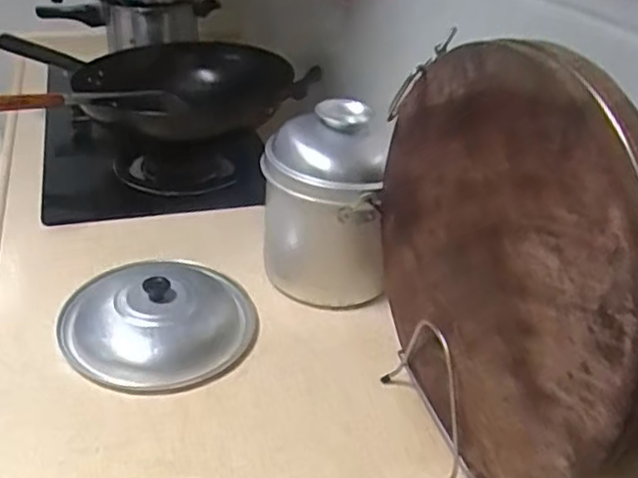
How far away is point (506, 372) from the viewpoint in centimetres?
55.9

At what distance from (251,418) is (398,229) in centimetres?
25.6

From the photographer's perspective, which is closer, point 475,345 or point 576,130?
point 576,130

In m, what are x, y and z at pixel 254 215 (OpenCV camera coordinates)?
(-0.112, -0.041, 1.130)

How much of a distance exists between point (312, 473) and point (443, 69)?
403mm

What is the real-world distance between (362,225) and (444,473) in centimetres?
29.4

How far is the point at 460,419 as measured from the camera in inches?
24.66

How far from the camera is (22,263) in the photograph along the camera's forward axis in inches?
39.14

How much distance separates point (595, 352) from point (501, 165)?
6.41 inches

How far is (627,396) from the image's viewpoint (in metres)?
0.432

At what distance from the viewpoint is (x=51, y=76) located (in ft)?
4.555

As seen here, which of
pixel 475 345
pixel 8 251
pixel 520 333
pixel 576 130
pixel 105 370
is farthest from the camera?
pixel 8 251

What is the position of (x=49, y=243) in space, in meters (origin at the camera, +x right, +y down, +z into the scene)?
(-0.431, 0.007, 1.018)

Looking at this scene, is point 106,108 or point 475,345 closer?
point 475,345

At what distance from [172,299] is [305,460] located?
258 mm

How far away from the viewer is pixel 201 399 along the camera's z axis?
2.338 ft

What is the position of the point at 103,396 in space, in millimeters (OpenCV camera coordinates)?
(-236, 172, 706)

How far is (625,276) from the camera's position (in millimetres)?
420

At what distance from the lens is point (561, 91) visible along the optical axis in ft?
1.481

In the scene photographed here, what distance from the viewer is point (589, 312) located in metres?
0.450

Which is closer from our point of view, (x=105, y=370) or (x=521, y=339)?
(x=521, y=339)

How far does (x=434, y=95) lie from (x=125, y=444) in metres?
0.459

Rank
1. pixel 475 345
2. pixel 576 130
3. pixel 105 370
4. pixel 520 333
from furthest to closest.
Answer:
pixel 105 370 → pixel 475 345 → pixel 520 333 → pixel 576 130
